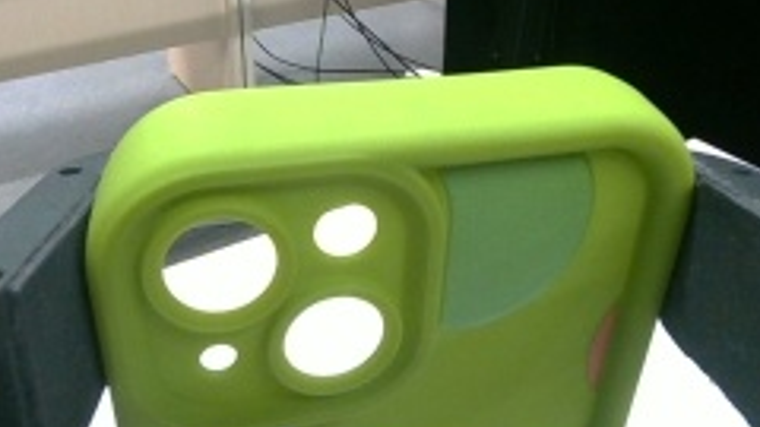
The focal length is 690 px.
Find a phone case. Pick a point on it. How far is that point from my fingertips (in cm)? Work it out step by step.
Where the fingertips would meet: pixel (395, 185), depth ≈ 11.4 cm
Phone case: pixel (381, 248), depth ≈ 8.0 cm
Forward = object depth - fingertip depth = 8.0 - 11.4 = -3.4 cm
Right of the fingertips ≈ -0.4 cm
Down from the fingertips ≈ 0.5 cm
Distance = √(forward² + right² + down²) = √((-3.4)² + (-0.4)² + 0.5²) = 3.5 cm
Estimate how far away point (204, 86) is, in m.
2.040
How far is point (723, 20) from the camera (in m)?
1.165
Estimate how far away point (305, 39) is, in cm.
238.8
